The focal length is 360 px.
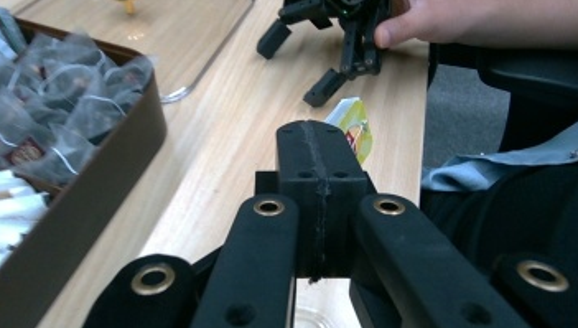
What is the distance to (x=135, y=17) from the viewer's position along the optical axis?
0.420 m

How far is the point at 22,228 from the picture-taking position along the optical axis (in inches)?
7.88

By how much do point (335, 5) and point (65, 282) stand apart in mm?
312

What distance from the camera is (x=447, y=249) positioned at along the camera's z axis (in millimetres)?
65

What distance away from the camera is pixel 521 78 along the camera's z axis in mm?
362

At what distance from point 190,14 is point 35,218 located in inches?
12.52

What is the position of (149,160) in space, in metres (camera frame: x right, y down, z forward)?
(-0.115, -0.003, 0.289)

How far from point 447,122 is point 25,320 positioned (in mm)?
1112

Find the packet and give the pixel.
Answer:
[353,126]

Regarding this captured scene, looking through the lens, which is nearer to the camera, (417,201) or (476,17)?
(417,201)

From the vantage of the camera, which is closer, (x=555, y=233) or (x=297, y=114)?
(x=555, y=233)

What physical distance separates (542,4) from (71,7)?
1.693 ft

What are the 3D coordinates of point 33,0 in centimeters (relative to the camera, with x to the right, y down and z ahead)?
(-31.3, -20.0, 42.4)

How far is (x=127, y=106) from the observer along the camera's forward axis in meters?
0.253

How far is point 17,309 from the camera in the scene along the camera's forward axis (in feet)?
0.631

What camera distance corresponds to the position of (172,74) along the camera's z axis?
0.364 m

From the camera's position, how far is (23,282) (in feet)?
0.627

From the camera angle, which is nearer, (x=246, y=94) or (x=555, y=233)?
(x=555, y=233)
